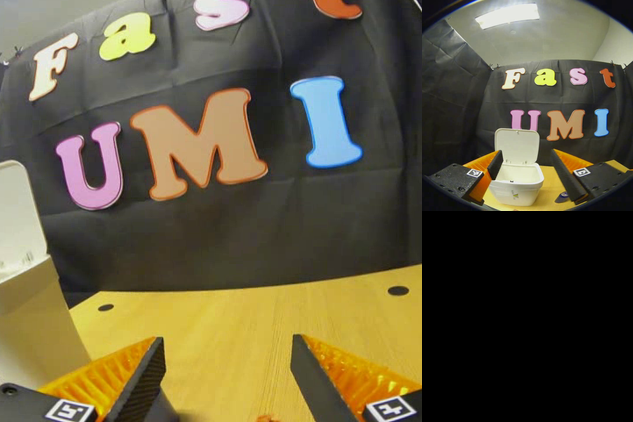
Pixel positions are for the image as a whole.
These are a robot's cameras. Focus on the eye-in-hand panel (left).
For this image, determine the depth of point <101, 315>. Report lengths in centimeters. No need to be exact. 76
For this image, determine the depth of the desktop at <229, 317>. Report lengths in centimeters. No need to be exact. 64
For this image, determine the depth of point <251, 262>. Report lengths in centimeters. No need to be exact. 85
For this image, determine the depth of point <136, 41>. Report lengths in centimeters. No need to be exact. 90
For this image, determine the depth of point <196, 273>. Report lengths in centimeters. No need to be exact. 90
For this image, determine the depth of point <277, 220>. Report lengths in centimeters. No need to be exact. 82
